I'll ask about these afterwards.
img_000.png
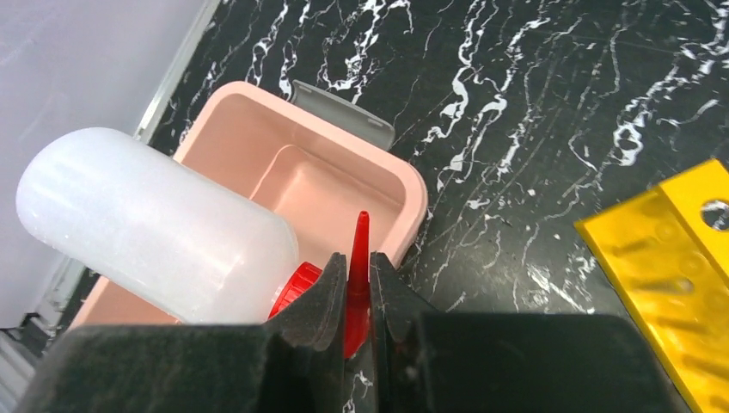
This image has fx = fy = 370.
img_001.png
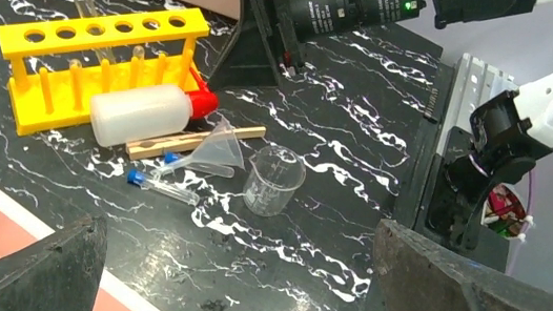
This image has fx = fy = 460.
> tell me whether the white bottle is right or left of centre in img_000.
Left
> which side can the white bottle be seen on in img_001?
Left
